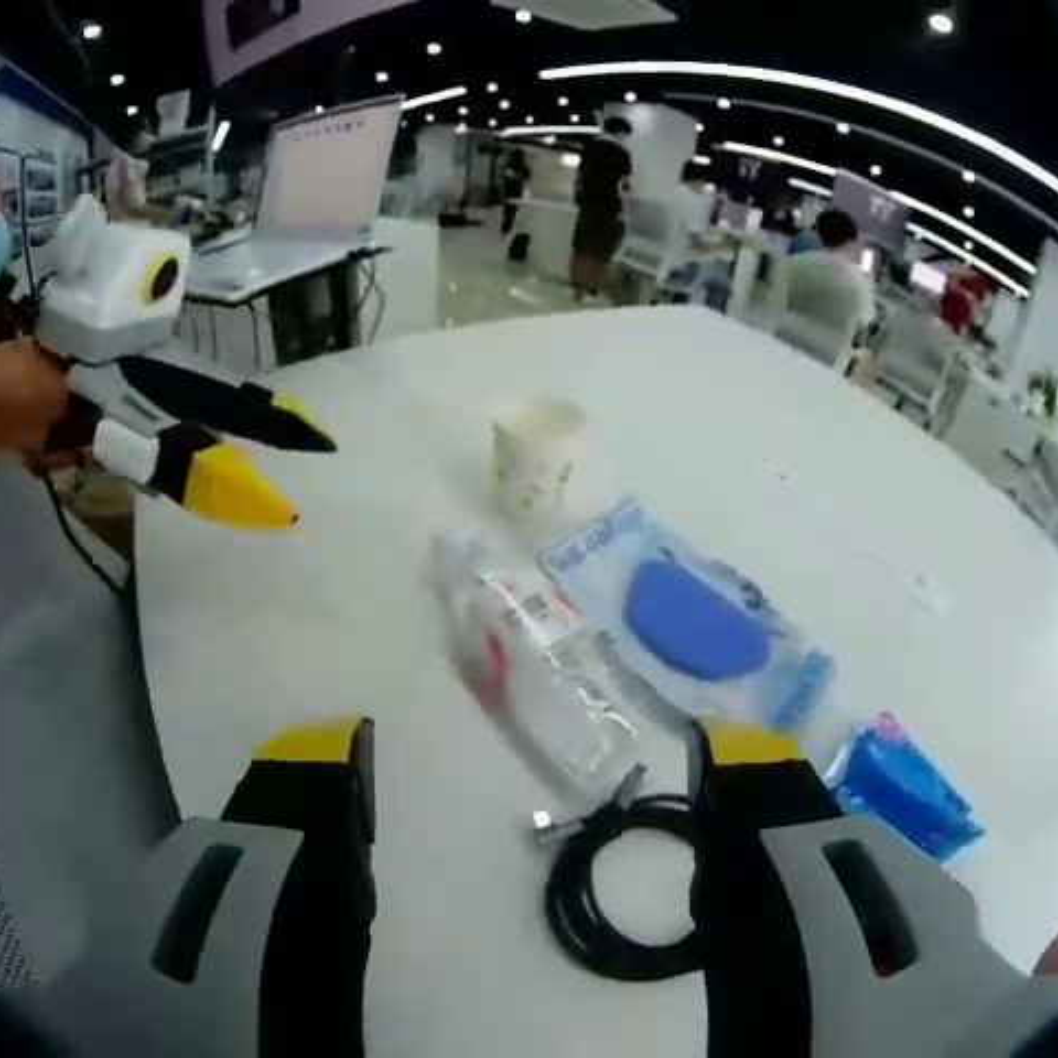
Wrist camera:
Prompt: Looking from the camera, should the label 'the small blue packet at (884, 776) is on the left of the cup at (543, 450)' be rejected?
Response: yes

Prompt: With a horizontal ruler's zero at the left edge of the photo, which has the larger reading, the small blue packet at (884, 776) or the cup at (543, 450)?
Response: the small blue packet

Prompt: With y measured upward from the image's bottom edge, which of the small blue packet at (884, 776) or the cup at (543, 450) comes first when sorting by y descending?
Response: the cup

